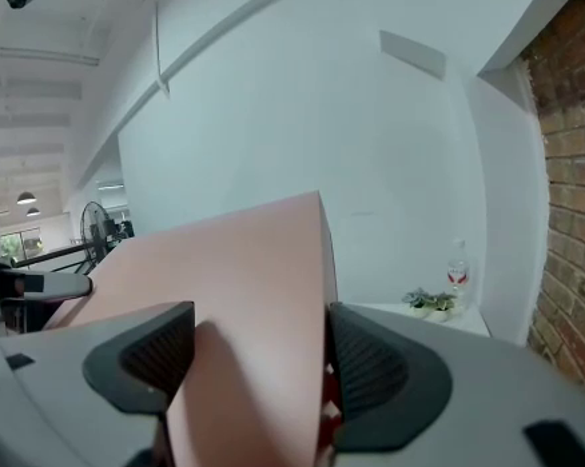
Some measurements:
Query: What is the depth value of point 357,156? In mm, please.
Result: Its depth is about 695mm.
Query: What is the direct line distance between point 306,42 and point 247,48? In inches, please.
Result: roughly 12.2in
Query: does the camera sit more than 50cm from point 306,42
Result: Yes.
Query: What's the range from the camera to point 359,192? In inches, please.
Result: It's roughly 28.6in from the lens.
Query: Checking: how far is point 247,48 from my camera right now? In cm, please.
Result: Approximately 71.9cm.
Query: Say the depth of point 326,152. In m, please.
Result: The camera is 0.736m from point 326,152.
